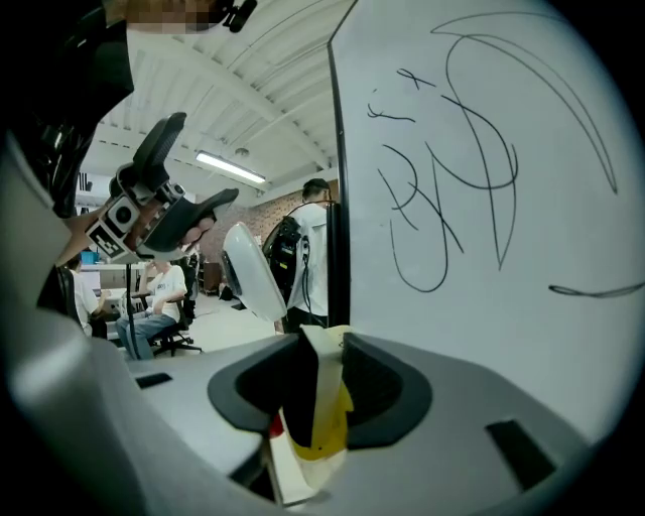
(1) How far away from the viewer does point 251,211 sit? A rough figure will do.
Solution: 368 centimeters
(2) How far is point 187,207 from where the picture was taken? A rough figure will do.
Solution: 15 centimeters
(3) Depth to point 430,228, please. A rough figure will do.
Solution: 9 centimeters
